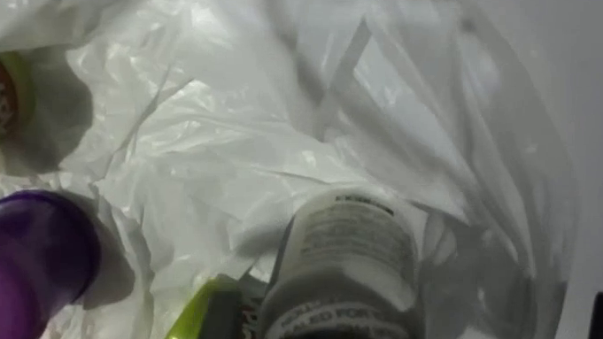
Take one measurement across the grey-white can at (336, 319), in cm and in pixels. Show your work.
True span ≈ 4.1 cm
Edge pixels: (259, 317), (421, 322)
Span in the image = √((421 − 259)² + (322 − 317)²) = 162 px
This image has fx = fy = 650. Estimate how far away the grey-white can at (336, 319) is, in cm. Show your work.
Distance = focal length × true span / span in the image = 650 × 4.1 / 162 = 16.5 cm
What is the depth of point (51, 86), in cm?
21.6
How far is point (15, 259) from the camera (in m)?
0.19
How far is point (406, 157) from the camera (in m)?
0.19
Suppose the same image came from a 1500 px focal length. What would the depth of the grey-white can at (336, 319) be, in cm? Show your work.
Distance = focal length × true span / span in the image = 1500 × 4.1 / 162 = 38.0 cm
